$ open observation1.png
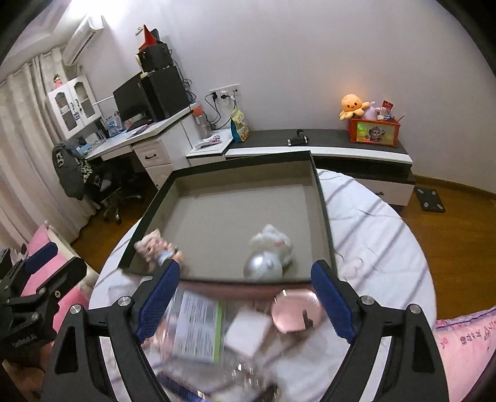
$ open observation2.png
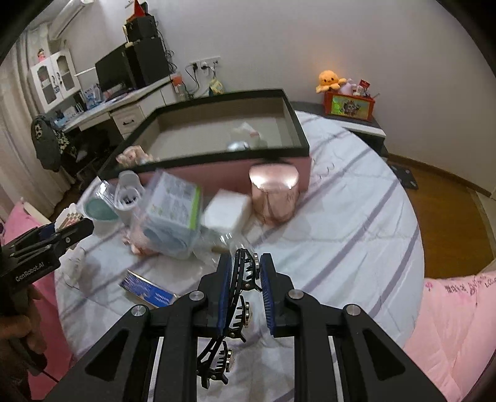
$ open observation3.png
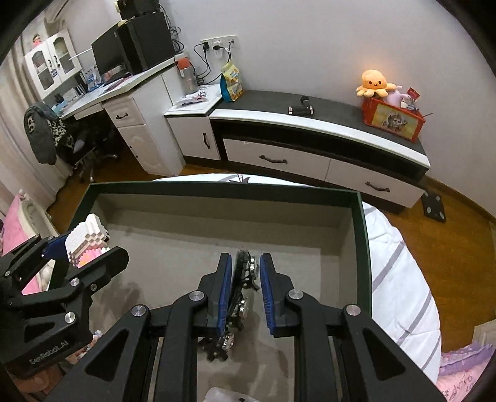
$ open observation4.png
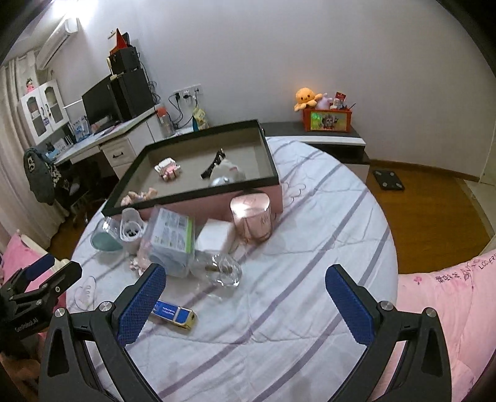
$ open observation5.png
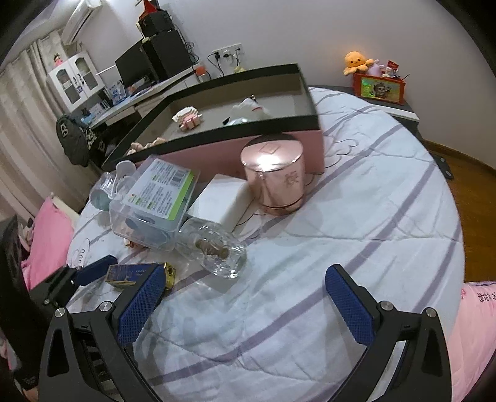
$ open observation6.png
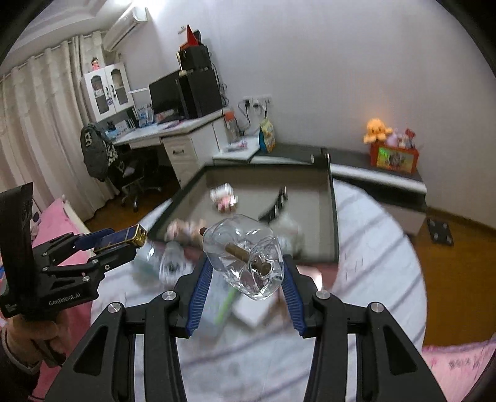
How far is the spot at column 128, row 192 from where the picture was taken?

192.1 centimeters

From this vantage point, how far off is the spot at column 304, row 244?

27.3 centimeters

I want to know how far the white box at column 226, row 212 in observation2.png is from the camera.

18.7 centimeters

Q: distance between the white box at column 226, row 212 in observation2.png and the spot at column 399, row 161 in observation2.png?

179.2 centimeters

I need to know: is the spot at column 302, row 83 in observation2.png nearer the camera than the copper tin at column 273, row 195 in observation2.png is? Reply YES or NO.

NO

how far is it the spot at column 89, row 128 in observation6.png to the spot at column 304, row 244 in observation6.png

202.4 centimeters

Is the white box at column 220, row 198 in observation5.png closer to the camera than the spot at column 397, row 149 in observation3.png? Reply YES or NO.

YES

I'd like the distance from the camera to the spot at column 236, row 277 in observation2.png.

10.8 centimeters

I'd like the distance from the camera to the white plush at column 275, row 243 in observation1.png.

20.4 centimeters

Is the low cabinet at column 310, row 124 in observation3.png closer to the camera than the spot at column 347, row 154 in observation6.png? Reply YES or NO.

YES

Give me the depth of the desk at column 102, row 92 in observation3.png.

76.3 centimeters

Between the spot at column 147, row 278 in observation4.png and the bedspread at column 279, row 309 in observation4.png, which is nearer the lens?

the spot at column 147, row 278 in observation4.png

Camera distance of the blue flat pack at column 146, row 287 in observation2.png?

14.9 centimeters

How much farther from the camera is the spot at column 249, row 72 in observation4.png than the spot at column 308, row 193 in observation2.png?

87.4 centimeters

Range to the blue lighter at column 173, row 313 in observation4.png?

16.8 centimeters

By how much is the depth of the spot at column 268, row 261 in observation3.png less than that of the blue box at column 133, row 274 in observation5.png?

3.0 centimeters

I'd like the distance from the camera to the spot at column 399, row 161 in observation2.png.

123.2 centimeters

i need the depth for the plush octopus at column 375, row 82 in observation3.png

56.8 centimeters

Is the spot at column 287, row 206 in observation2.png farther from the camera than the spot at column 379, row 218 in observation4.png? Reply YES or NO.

NO

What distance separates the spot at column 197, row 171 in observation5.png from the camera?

19.0 centimeters

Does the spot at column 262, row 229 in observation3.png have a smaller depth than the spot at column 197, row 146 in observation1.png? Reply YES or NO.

YES

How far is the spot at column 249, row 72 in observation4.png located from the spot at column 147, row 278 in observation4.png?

142.9 centimeters

